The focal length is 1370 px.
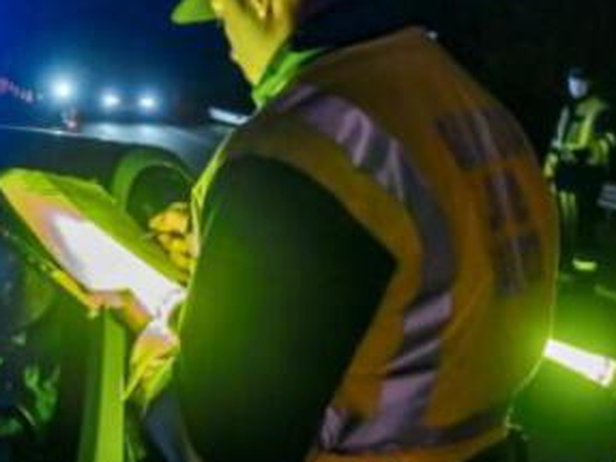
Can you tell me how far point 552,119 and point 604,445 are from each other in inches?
1119

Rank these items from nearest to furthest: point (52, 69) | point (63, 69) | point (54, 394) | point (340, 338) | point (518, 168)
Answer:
point (340, 338), point (518, 168), point (54, 394), point (52, 69), point (63, 69)

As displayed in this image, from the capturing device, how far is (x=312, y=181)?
5.74 ft

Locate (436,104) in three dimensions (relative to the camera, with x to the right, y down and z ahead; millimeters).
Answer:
(185, -182, 1979)

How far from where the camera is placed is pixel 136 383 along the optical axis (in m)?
1.95

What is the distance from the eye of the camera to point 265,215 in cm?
174

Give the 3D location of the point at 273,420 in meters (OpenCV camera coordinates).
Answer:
(-0.04, 0.24, 1.77)

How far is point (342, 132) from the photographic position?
5.94ft

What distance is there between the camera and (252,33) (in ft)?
6.65

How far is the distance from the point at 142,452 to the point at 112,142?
1.39 meters

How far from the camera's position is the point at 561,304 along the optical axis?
10974 mm

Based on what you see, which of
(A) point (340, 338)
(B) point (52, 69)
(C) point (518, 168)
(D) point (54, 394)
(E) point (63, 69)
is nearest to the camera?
(A) point (340, 338)

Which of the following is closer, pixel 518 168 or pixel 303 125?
pixel 303 125

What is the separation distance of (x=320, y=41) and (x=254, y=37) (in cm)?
12

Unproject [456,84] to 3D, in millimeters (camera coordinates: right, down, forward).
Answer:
(221, -218, 2050)

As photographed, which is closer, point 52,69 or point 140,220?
point 140,220

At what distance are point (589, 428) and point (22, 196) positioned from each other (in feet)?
17.9

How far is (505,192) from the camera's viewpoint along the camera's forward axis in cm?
206

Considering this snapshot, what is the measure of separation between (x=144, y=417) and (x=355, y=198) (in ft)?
1.41

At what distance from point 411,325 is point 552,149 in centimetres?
1105

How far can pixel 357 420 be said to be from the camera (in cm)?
192

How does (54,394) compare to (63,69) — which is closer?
(54,394)

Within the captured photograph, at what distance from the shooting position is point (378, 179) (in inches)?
71.4
